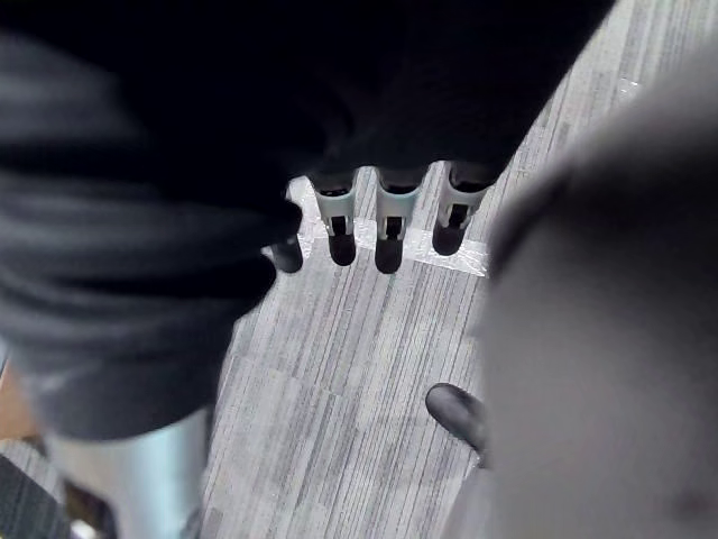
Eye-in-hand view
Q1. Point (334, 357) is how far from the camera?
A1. Approximately 25.6 inches

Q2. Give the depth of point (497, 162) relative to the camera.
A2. Approximately 4.3 inches

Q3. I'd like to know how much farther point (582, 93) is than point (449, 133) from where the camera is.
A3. Approximately 18.2 inches

